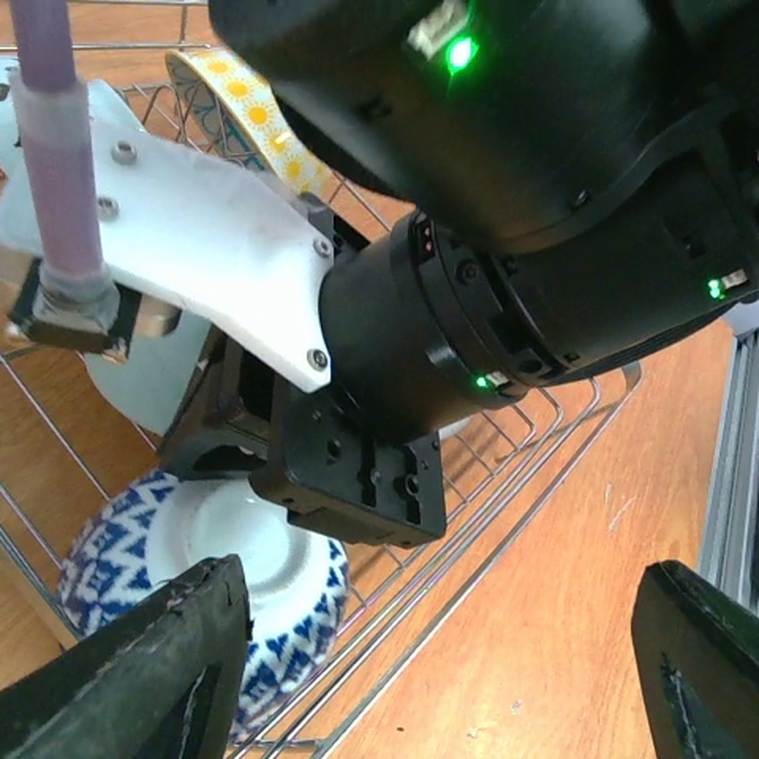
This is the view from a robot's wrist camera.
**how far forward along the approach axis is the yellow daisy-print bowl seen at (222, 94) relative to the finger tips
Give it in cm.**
26.6 centimetres ahead.

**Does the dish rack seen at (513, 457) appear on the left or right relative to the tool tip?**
Confirmed: right.

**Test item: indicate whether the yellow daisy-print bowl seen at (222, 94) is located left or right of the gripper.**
Left!

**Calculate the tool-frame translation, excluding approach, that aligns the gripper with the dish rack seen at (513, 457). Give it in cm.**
In the gripper frame, pointing the fingers straight at the dish rack seen at (513, 457) calls for a shift of 4.8 centimetres right and 16.5 centimetres down.

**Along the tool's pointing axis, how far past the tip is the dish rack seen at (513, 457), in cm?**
Roughly 28.9 centimetres ahead of the tips.

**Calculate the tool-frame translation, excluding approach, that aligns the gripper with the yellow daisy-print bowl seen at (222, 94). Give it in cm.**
It's 11.2 centimetres left and 6.4 centimetres up in the gripper's frame.

